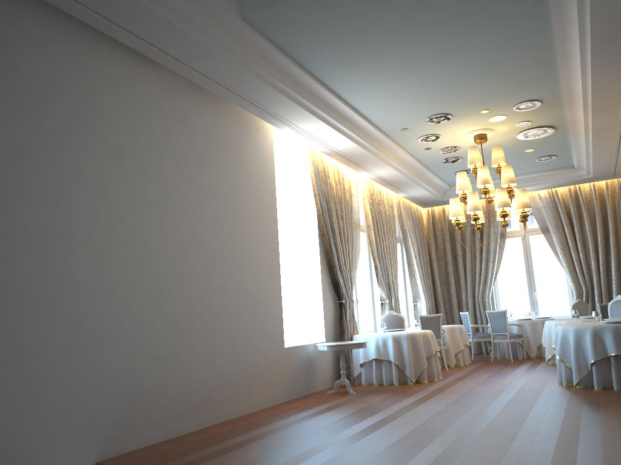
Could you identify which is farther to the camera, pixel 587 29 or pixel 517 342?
pixel 517 342

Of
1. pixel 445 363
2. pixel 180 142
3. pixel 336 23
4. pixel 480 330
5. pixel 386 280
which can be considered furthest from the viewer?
pixel 480 330

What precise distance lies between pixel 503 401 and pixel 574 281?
7.62 meters

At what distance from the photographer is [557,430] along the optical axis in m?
4.93

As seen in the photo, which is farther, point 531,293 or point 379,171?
point 531,293

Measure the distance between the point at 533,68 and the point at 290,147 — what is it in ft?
12.8

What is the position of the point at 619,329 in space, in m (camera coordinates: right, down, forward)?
(4.06, 1.28, 7.06)

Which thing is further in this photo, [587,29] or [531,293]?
[531,293]

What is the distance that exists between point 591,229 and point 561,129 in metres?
4.33

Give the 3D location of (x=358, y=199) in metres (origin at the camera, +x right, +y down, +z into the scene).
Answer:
(0.97, -0.68, 11.01)

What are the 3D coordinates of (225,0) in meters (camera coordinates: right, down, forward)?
(-0.86, -2.35, 5.44)

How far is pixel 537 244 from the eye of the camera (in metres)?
20.1

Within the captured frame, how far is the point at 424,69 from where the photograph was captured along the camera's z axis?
7.13 metres

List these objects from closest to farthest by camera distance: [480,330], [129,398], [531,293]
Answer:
[129,398] → [480,330] → [531,293]

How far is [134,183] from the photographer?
5688 millimetres

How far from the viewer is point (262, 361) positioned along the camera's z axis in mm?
7381

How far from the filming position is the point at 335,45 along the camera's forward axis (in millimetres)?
6338

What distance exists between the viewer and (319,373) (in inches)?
347

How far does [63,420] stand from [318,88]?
5050mm

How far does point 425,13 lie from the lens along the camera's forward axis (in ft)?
19.0

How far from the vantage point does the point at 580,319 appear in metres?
10.0

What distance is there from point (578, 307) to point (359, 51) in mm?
8284

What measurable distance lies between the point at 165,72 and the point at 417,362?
5.96 meters
